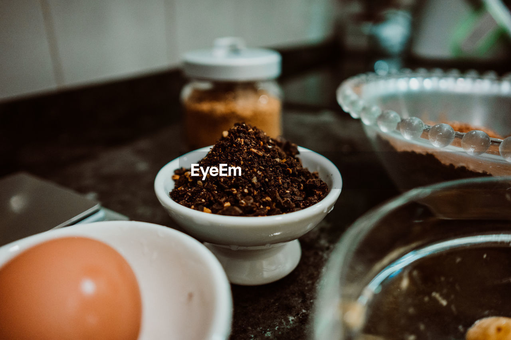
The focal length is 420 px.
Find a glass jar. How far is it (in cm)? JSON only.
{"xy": [231, 91], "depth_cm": 30.8}
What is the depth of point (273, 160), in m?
0.193
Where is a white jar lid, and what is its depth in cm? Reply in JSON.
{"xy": [232, 62], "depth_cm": 29.1}
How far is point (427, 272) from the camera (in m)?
0.188
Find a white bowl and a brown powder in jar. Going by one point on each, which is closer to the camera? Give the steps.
White bowl: at (251, 230), depth ~ 16.4 cm
Brown powder in jar: at (229, 111), depth ~ 30.1 cm
Comparison: 16.4 < 30.1
Closer to the camera: white bowl
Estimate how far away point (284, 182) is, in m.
0.189
